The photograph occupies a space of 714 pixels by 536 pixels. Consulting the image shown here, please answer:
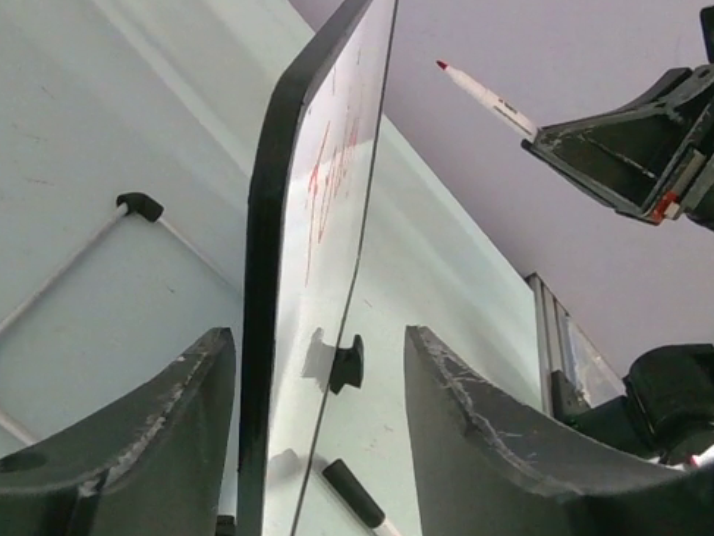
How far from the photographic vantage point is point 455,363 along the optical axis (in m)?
0.115

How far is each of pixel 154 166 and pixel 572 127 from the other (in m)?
0.257

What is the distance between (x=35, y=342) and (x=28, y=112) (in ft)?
0.437

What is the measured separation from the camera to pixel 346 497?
0.332 m

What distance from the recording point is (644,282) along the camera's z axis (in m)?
0.865

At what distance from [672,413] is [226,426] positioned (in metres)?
0.510

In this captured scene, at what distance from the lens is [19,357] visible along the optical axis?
0.774 ft

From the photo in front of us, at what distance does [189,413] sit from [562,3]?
0.758m

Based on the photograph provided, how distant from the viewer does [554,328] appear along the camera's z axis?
32.10 inches

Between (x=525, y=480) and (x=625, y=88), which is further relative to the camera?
(x=625, y=88)

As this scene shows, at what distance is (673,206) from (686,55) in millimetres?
436

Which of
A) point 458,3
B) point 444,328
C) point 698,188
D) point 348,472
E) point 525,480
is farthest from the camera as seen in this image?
point 458,3

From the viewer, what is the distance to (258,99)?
52.7 centimetres

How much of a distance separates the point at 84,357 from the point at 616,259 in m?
0.757

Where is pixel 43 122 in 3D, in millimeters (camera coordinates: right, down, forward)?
(-162, -75, 315)

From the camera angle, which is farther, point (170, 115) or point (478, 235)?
point (478, 235)

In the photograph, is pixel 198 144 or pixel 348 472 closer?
pixel 348 472

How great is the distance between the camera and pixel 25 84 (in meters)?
0.321

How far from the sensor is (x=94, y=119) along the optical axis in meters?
0.348

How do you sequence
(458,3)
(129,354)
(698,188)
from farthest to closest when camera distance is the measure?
(458,3) > (698,188) > (129,354)

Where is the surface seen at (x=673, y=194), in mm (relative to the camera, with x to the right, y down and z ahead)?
(194, -45, 396)

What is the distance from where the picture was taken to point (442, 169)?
84.5 centimetres

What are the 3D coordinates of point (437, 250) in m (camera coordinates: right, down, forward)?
(0.082, -0.018, 0.655)
